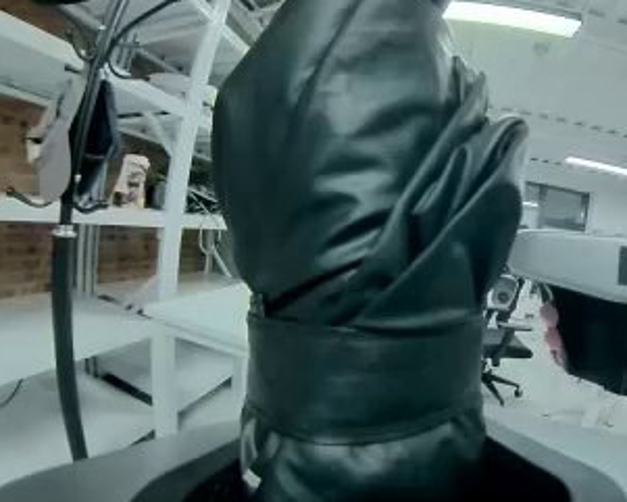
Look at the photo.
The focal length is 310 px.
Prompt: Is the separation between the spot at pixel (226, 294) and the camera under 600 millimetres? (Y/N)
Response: N

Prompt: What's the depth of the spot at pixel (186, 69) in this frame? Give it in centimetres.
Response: Roughly 172.4 centimetres from the viewpoint.

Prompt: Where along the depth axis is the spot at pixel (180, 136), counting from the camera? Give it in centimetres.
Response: Somewhere near 116.3 centimetres.

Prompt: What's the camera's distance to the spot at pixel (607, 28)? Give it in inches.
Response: About 55.6 inches from the camera.

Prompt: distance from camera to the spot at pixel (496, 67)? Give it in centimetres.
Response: It's about 254.8 centimetres away.

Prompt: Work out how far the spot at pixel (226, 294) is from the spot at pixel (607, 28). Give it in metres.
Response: Roughly 3.066 metres in a straight line.

